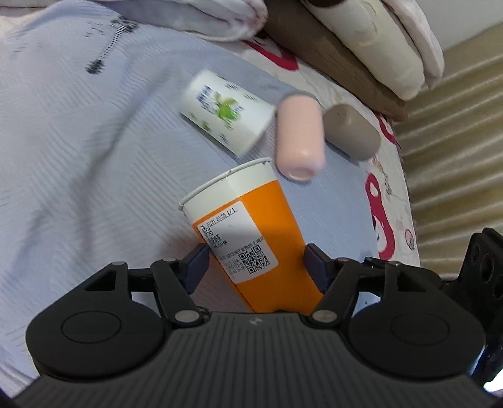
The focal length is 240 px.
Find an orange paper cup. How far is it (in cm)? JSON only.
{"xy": [241, 214], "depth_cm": 13.4}
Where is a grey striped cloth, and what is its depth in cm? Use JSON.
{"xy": [100, 156], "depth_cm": 16.4}
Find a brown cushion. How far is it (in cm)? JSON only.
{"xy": [290, 24], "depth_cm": 37.8}
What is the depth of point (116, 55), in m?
0.193
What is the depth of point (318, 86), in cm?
48.6
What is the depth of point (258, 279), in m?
0.134
